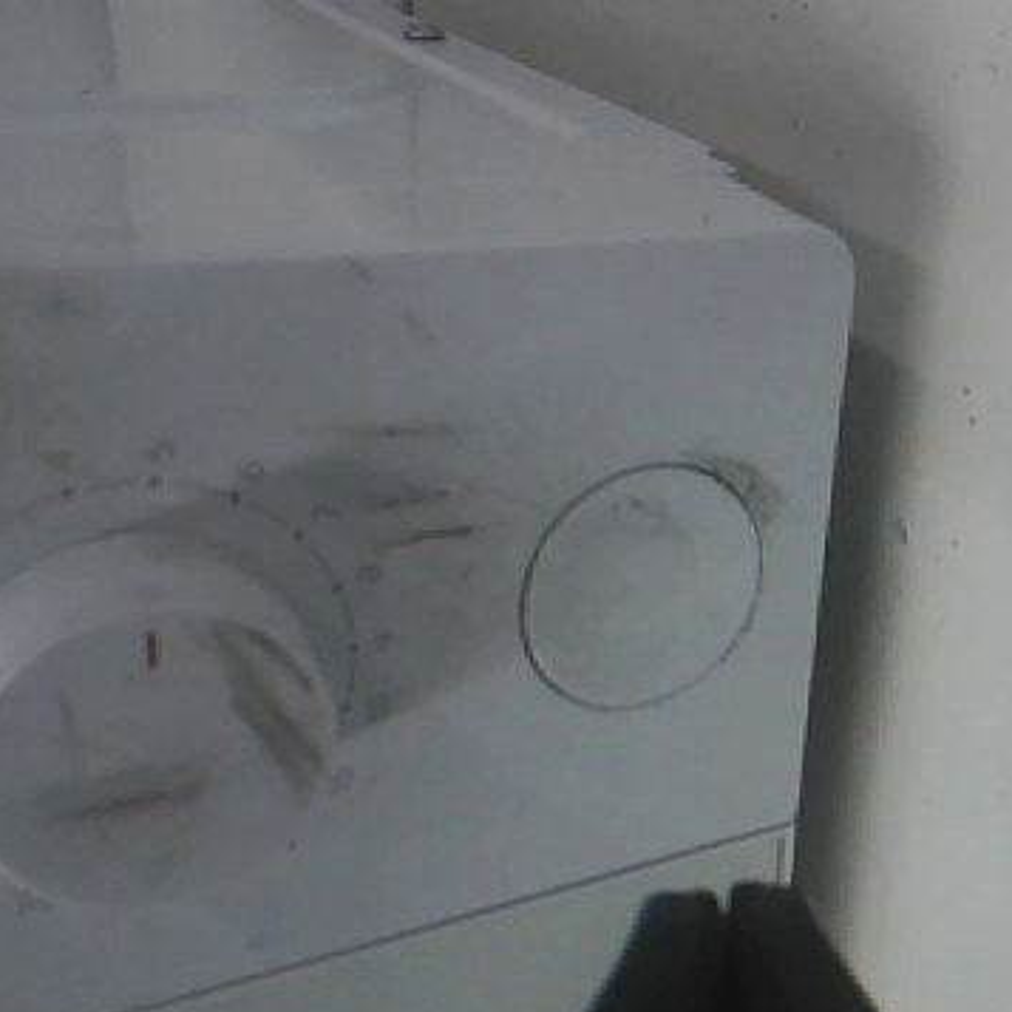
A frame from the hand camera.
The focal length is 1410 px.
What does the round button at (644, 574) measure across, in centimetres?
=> 3.5
